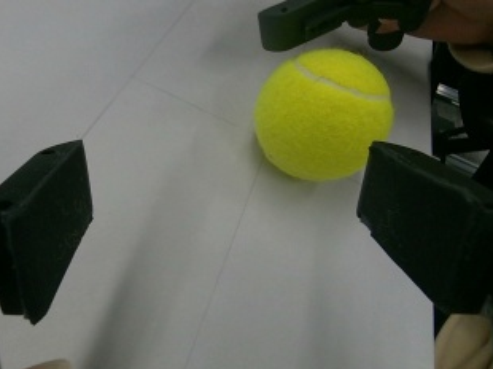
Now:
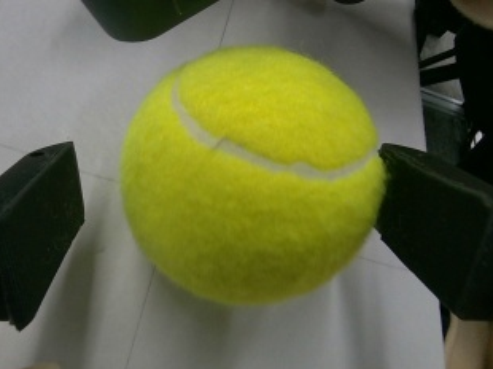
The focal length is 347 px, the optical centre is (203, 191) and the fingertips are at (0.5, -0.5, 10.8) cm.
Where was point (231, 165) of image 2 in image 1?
[323, 87]
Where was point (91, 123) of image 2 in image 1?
[224, 95]
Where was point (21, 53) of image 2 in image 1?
[186, 55]
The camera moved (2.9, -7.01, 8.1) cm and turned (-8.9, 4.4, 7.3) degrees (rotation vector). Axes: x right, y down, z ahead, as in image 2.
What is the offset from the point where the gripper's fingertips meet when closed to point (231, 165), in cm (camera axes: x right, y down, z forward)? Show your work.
Match in image 1: (323, 87)
Lens distortion: small
Corrected for the turn = (323, 87) rotated by (8.9, -4.4, -7.3) degrees = (282, 14)
Disparity in y = 14 - 165 = -151 px
Pixels from centre = 14 - 191 = -177 px
Depth = (focal length * move down - pixels from centre * move ahead) / disparity = (347 * (-7.01) - (-177) * 8.1) / (-151) = (-2432.47 - (-1433.7)) / (-151) = -998.77 / (-151) = 6.6 cm
Right of the camera = (x - centre x) * depth / focal length = (231 - 203) * 6.6 / 347 = 0.5 cm
Down from the camera = (y - centre y) * depth / focal length = (165 - 191) * 6.6 / 347 = -0.5 cm
Offset = (right, down, depth) - fingertips = (0.5, -0.5, 6.6) - (0.5, -0.5, 10.8) = (0.0, 0.0, -4.2) cm
Would the fingertips close on that exact spot? maybe
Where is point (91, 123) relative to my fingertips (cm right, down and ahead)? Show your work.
Match in image 1: (224, 95)
Lens distortion: small
Corrected for the turn = (224, 95) rotated by (8.9, -4.4, -7.3) degrees = (181, 34)
Disparity in x = 181 - 91 = 90 px
Pixels from centre = 181 - 203 = -22 px
Depth = (focal length * move right - pixels from centre * move ahead) / disparity = (347 * 2.9 - (-22) * 8.1) / 90 = (1006.3 - (-178.2)) / 90 = 1184.5 / 90 = 13.2 cm
Right of the camera = (x - centre x) * depth / focal length = (91 - 203) * 13.2 / 347 = -4.3 cm
Down from the camera = (y - centre y) * depth / focal length = (123 - 191) * 13.2 / 347 = -2.6 cm
Offset = (right, down, depth) - fingertips = (-4.3, -2.6, 13.2) - (0.5, -0.5, 10.8) = (-4.8, -2.1, 2.4) cm
Would the fingertips close on that exact spot? no
